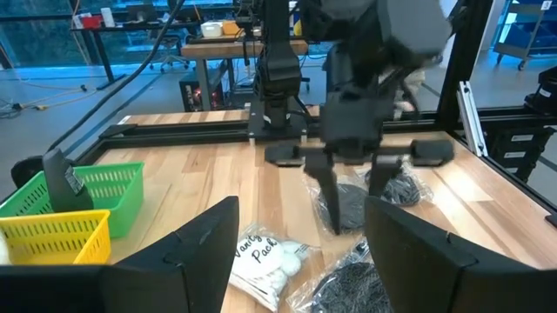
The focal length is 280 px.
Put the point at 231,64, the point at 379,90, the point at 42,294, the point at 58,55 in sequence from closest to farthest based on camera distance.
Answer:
the point at 42,294 → the point at 379,90 → the point at 231,64 → the point at 58,55

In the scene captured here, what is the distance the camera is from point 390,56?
242 millimetres

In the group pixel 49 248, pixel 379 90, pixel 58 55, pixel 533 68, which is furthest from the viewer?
pixel 58 55

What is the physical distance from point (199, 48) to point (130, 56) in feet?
10.659

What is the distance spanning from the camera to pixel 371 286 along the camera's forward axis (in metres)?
0.265

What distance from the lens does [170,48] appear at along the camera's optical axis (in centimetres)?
430.6

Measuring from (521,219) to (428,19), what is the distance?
1.016 ft

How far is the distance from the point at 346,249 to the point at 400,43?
234 mm

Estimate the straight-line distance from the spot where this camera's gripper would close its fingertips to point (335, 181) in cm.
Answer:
18.9

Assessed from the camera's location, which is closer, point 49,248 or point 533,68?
point 49,248

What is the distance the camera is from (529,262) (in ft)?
1.024

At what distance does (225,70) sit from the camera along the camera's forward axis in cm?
274.4

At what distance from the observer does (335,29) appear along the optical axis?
0.292 meters

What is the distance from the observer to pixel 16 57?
4.217 meters

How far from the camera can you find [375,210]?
9.5 centimetres

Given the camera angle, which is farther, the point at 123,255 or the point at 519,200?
the point at 519,200

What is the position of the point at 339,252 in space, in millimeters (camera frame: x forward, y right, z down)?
(338, 71, 112)

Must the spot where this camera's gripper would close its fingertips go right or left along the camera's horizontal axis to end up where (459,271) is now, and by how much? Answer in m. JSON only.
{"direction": "right", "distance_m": 0.028}

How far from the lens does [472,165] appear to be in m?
0.486

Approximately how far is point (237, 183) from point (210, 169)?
7.2cm

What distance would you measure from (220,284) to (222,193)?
1.228 ft

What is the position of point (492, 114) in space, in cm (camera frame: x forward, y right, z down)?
(61.4, 46.7, -9.9)

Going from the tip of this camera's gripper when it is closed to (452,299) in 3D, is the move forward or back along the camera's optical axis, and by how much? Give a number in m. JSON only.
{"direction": "back", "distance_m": 0.049}

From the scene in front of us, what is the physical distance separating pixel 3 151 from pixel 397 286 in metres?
3.464

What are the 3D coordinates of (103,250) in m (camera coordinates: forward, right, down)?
(0.320, -0.204, 0.105)

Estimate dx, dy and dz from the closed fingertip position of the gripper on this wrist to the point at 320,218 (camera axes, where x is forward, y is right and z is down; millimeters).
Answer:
(280, 46, 63)
